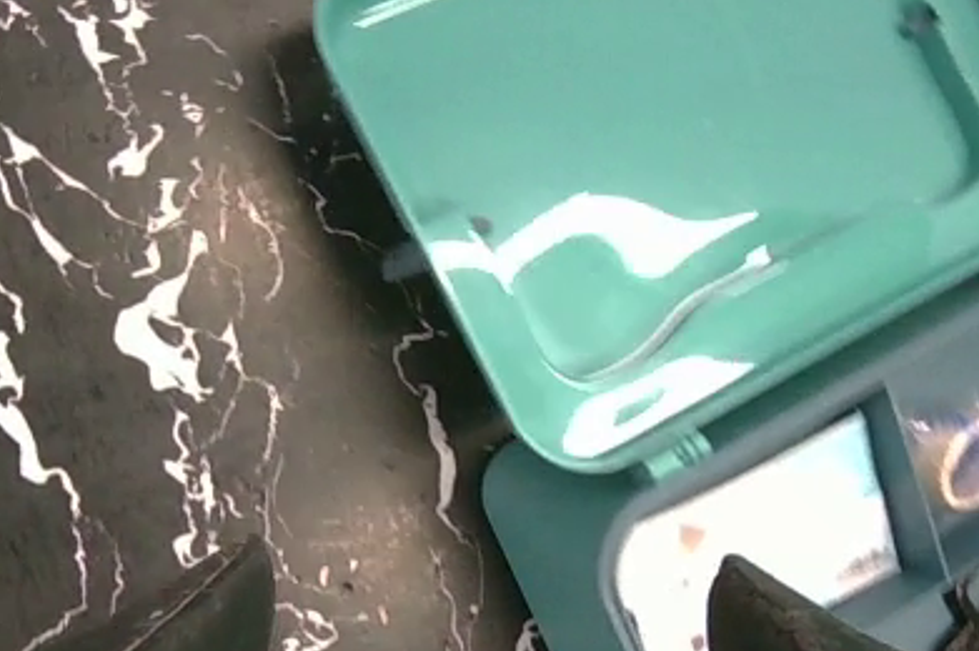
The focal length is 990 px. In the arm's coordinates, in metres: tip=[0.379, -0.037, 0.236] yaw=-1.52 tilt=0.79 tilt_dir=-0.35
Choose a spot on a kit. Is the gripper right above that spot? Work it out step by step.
Kit: pixel (709, 106)
Where the gripper would land: (267, 401)
Error right in the image ~ 0.129 m
Error up in the image ~ 0.099 m
Image right, in the arm's axes = (cos(yaw), sin(yaw)) = (cos(-1.52), sin(-1.52)) = (0.051, -0.999)
Image up, in the arm's axes = (-sin(yaw), cos(yaw)) = (0.999, 0.051)
Move = error right * image right + error up * image up = 0.129 * (0.051, -0.999) + 0.099 * (0.999, 0.051) = (0.105, -0.124) m
New position = tip + move = (0.379, -0.037) + (0.105, -0.124) = (0.484, -0.161) m
Distance to move = sqrt(0.105**2 + (-0.124)**2) = 0.162 m
Lined up (within 0.02 m)? 0.162 >= 0.02, so no
